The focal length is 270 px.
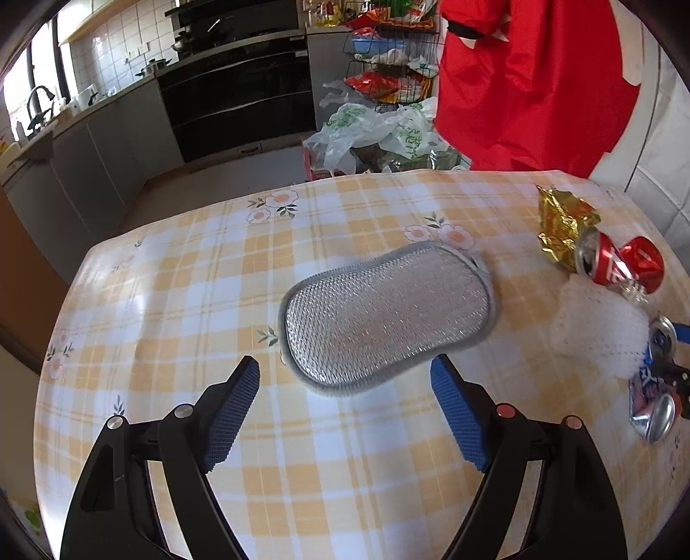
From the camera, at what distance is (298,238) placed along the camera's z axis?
0.806ft

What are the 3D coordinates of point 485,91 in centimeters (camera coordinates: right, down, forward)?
(28.2, -38.7, 36.2)

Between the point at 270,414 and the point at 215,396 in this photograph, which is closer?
the point at 215,396

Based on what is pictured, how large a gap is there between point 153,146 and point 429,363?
6.193ft

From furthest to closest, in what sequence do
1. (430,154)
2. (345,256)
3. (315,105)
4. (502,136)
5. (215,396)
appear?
(315,105) → (430,154) → (502,136) → (345,256) → (215,396)

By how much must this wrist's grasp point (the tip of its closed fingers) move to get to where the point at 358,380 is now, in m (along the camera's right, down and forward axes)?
(0.009, 0.020, 0.016)

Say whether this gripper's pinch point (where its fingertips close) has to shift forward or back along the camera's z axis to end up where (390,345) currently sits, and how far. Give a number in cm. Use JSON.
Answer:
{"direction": "forward", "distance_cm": 2.9}

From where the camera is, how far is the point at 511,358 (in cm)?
16.0

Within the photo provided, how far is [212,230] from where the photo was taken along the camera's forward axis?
264 millimetres

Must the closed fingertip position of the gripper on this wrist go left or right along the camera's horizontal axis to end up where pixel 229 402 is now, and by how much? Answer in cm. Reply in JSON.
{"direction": "left", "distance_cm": 3.9}

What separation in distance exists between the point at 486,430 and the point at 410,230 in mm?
208

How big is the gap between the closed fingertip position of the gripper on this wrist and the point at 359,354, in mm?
29

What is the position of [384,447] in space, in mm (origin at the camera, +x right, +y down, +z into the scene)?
(24, 95, 134)

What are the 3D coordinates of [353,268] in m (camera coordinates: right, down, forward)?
(0.008, -0.013, 0.197)

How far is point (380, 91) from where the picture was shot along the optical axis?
2.878ft

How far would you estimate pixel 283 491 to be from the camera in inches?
4.66

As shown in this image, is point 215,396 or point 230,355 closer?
point 215,396

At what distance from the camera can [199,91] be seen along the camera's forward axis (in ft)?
3.449

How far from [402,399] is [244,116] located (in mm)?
1696

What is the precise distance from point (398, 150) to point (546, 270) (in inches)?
29.85

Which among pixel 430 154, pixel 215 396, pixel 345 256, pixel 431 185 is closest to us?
pixel 215 396

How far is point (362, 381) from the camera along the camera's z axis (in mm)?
147

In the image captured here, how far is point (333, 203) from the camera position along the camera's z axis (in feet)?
0.910

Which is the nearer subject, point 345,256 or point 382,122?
point 345,256

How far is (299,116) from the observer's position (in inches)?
54.05

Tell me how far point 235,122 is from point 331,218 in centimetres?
153.1

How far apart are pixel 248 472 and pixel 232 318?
0.381 ft
